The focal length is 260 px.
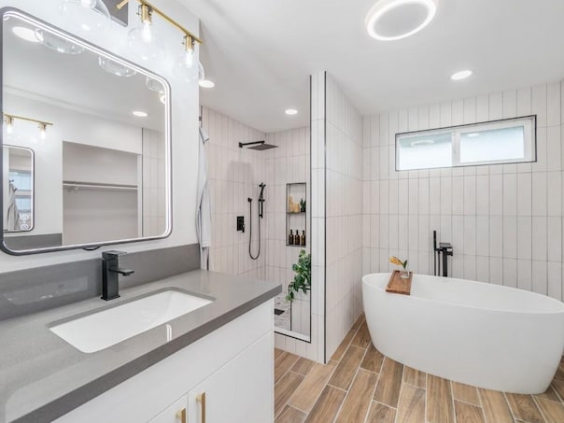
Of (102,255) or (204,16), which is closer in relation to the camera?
(102,255)

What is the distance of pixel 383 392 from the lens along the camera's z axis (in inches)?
73.1

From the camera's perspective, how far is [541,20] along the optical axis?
156 cm

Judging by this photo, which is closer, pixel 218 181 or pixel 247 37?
pixel 247 37

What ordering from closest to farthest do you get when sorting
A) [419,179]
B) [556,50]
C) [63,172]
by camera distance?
1. [63,172]
2. [556,50]
3. [419,179]

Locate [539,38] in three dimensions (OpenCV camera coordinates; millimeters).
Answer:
(1767, -1187, 1733)

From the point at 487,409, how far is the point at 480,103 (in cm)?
271

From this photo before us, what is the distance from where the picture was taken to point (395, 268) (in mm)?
3057

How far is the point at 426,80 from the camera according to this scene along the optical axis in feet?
7.67

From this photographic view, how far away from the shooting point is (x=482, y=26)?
5.31ft

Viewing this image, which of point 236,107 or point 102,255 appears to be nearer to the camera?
point 102,255

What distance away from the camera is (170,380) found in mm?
770

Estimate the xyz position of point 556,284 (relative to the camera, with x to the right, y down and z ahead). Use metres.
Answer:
(2.55, 0.68, 2.36)

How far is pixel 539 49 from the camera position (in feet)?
6.10

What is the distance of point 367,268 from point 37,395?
3181 mm

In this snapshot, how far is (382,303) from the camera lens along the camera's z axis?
2.22 metres

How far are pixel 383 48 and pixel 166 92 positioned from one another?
155cm

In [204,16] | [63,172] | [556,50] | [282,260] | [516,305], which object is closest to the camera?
[63,172]

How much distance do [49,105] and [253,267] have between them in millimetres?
2971

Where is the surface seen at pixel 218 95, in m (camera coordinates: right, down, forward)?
(-0.66, -1.21, 2.66)

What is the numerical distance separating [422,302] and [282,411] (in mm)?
1309

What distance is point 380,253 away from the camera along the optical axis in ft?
10.4

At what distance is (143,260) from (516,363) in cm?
251
